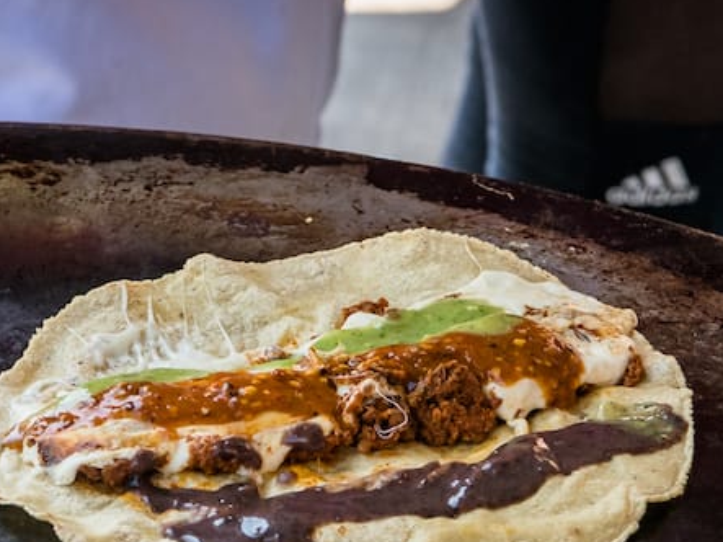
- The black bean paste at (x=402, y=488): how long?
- 151 mm
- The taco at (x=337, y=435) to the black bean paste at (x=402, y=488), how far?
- 28 mm
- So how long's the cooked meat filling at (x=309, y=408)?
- 187 mm
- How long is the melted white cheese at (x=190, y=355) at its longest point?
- 194 mm
